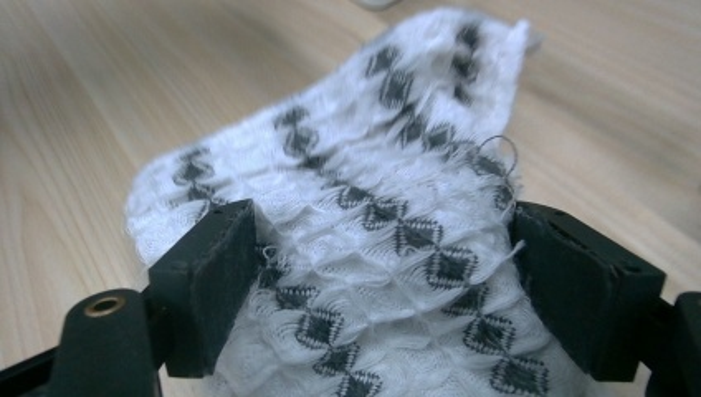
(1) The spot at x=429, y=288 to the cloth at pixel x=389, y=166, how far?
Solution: 1.4 in
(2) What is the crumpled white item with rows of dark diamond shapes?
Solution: It is a piece of textured cloth.
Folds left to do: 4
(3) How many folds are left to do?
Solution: There are 4 folds left to do.
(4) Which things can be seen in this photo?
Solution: A patterned piece of fabric, a pair of black gripper fingers, a light wooden surface and part of a pale object at the top edge are in view.
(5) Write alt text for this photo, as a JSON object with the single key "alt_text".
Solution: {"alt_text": "Black gripper fingers on either side of a crumpled white cloth with dark diamond patterns, above a light wood surface."}
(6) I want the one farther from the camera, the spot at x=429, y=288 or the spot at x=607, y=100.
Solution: the spot at x=607, y=100
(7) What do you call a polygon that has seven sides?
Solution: A polygon with seven sides is called a heptagon.
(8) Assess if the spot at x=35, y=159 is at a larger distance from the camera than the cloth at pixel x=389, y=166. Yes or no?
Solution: yes
